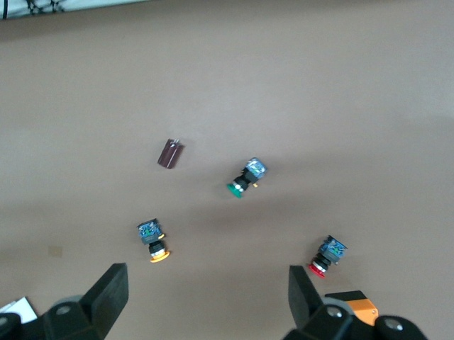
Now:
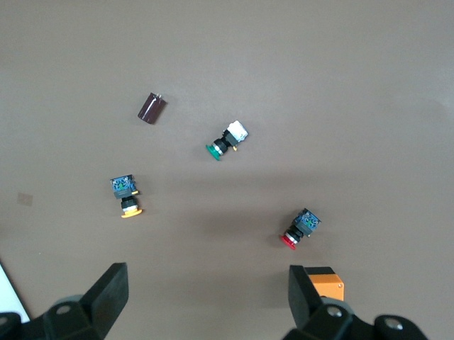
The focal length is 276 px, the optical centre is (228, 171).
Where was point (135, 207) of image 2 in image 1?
[162, 250]
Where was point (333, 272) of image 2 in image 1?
[365, 296]
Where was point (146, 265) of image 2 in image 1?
[178, 304]
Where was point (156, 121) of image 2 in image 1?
[175, 165]
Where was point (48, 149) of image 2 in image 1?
[73, 202]
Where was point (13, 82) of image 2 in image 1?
[36, 141]
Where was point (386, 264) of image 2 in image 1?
[417, 283]
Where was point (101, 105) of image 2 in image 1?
[121, 154]
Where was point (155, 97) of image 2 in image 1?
[173, 142]
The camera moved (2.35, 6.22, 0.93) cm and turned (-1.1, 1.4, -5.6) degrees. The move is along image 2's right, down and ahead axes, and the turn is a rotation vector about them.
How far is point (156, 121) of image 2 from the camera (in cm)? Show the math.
Same point in image 1: (175, 165)
Lens distortion: small
With the camera's turn undone = (175, 165) rotated by (1.1, -1.4, 5.6) degrees = (169, 154)
Disparity in y = 154 - 121 = 33 px
Pixels from centre = 154 - 171 = -17 px
Depth = (focal length · move down - pixels from centre · move ahead) / disparity = (276 · 6.22 - (-17) · 0.93) / 33 = (1716.72 - (-15.81)) / 33 = 1732.53 / 33 = 52.5 cm
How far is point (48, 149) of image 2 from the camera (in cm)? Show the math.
Same point in image 1: (73, 202)
Lens distortion: small
With the camera's turn undone = (73, 202) rotated by (1.1, -1.4, 5.6) degrees = (62, 181)
Disparity in y = 181 - 149 = 32 px
Pixels from centre = 181 - 171 = 10 px
Depth = (focal length · move down - pixels from centre · move ahead) / disparity = (276 · 6.22 - 10 · 0.93) / 32 = (1716.72 - 9.3) / 32 = 1707.42 / 32 = 53.4 cm
